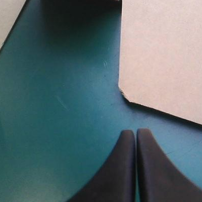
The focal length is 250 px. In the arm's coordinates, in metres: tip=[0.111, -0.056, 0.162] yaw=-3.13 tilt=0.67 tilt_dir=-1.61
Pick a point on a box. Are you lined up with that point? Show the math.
Box: at (200, 49)
Where the gripper would land if lowered vertically: (130, 154)
Error right in the picture ≈ 0.069 m
Error up in the picture ≈ 0.094 m
Picture right, in the arm's axes = (cos(yaw), sin(yaw)) = (cos(-3.13), sin(-3.13)) = (-1.000, -0.012)
Picture up, in the arm's axes = (-sin(yaw), cos(yaw)) = (0.012, -1.000)
Move = error right * picture right + error up * picture up = 0.069 * (-1.000, -0.012) + 0.094 * (0.012, -1.000) = (-0.068, -0.095) m
Goal = tip + move = (0.111, -0.056) + (-0.068, -0.095) = (0.043, -0.151) m
Length of the move = sqrt((-0.068)^2 + (-0.095)^2) = 0.117 m
Lined up (within 0.02 m)? 0.117 >= 0.02, so no
